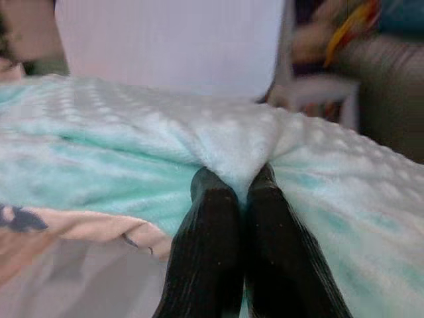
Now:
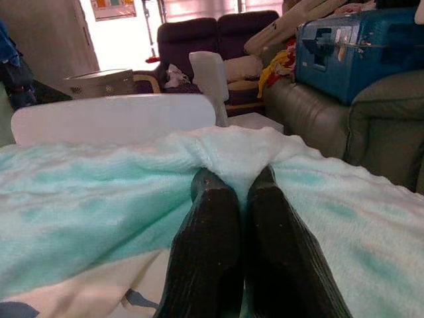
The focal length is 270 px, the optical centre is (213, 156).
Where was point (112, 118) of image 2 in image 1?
out of view
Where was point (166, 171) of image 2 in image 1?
moved
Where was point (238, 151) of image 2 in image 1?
moved
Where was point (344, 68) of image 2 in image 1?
out of view
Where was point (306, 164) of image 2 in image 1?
moved
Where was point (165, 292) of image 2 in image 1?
on the gripper
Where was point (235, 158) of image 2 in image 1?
moved
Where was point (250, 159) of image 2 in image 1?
moved
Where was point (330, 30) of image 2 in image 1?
out of view
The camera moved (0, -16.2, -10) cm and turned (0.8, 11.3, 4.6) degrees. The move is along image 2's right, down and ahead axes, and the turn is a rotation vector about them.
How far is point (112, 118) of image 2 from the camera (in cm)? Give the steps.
In image 1: out of view, so can't triangulate
Depth by eye: about 43.3 cm
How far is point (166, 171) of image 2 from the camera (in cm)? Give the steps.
In image 1: it moved, so can't triangulate
Depth by eye: about 10.6 cm
